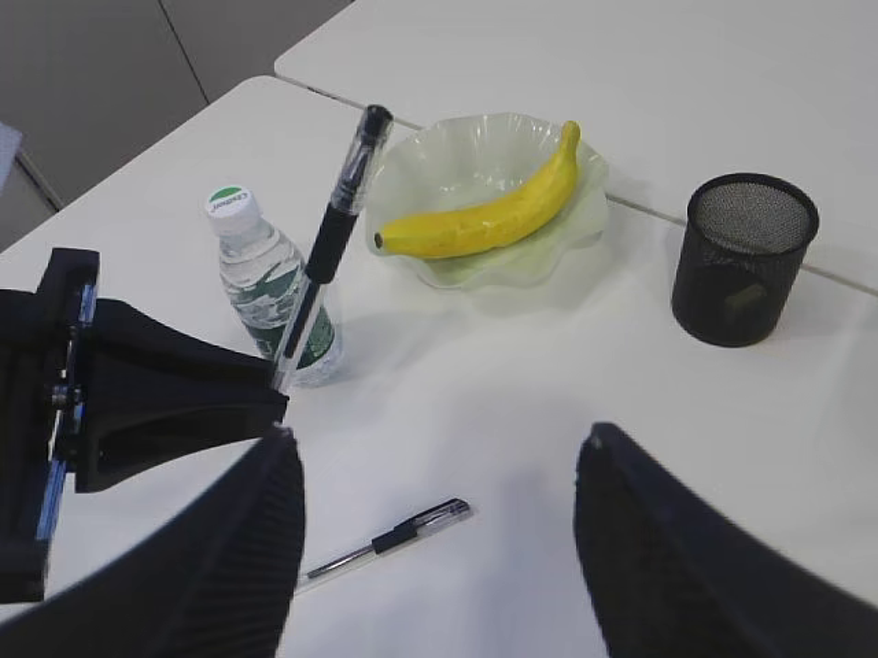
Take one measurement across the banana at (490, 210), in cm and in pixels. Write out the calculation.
Real size: about 16.6 cm
Endpoints: (410, 256), (575, 163)
Size in pixels = sqrt((575 - 410)^2 + (256 - 163)^2) = 189 px
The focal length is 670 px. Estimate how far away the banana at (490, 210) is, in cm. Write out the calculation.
Depth = focal length * real size / size in pixels = 670 * 16.6 / 189 = 58.8 cm
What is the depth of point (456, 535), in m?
0.453
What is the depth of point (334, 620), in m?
0.429
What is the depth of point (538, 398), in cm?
51.1
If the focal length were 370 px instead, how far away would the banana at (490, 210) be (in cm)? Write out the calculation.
Depth = focal length * real size / size in pixels = 370 * 16.6 / 189 = 32.5 cm
